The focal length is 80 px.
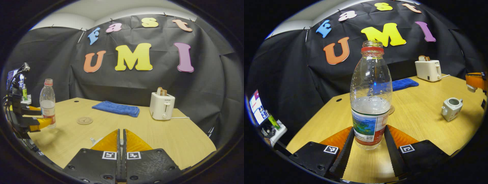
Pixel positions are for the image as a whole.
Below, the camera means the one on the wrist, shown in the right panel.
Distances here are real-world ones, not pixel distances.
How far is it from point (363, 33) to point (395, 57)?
0.361 meters

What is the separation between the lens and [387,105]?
104 millimetres

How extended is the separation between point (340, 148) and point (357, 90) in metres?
0.088

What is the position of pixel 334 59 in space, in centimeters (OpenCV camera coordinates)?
(-29.0, -33.9, 65.6)

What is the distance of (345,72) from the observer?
0.673 m

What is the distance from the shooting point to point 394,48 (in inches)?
21.11

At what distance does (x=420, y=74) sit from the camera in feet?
1.580

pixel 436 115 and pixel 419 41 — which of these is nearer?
pixel 436 115

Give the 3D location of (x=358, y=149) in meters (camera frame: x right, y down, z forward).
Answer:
(-0.023, 0.174, 0.169)

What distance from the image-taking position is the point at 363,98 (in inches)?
3.87

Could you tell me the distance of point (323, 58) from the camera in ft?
2.194

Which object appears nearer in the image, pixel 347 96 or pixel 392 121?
pixel 392 121

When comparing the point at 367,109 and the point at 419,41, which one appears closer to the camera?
the point at 367,109

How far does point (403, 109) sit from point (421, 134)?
0.146 meters

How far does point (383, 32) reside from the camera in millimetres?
493

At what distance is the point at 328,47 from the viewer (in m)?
0.629

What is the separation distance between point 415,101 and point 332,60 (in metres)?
0.746
